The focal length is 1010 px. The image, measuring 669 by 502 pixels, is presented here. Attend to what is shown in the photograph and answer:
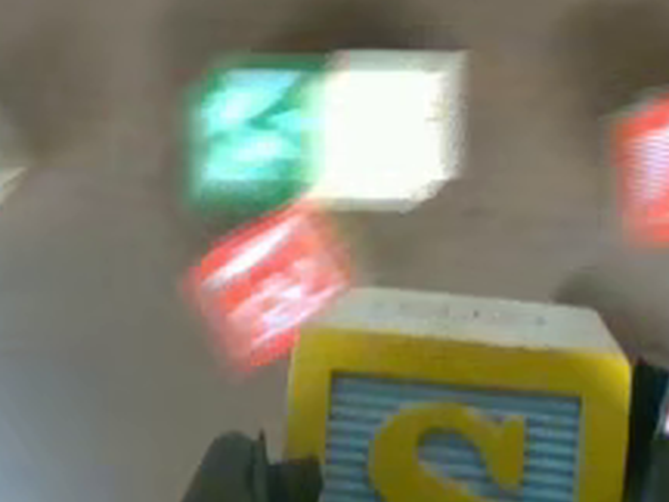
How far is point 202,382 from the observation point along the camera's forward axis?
0.973ft

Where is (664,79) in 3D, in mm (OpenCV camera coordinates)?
(86, -45, 254)

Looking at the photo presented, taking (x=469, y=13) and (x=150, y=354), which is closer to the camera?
(x=469, y=13)

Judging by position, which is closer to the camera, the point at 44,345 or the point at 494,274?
the point at 494,274

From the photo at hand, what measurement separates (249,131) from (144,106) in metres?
0.050

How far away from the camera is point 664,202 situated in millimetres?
231

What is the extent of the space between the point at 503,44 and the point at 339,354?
0.618ft

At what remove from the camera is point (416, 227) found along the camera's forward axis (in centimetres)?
27.5

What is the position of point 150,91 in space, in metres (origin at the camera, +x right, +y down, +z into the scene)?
(-0.051, -0.045, 0.281)

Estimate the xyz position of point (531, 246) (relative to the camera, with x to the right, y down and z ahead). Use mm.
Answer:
(53, -2, 270)

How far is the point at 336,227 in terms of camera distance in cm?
27.9

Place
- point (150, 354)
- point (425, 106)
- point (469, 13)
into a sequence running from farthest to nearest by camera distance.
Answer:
point (150, 354)
point (469, 13)
point (425, 106)

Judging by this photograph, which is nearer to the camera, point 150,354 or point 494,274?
point 494,274

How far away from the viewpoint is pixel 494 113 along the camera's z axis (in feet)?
0.868

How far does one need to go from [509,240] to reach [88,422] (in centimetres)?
13.5

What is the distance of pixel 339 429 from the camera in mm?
88

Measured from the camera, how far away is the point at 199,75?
0.278 metres

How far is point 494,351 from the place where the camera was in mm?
85

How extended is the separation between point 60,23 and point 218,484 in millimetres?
229

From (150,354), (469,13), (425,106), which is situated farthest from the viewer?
(150,354)

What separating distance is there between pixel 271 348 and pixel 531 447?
0.579 ft

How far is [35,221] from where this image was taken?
296 mm

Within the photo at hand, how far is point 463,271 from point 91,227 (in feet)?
0.350
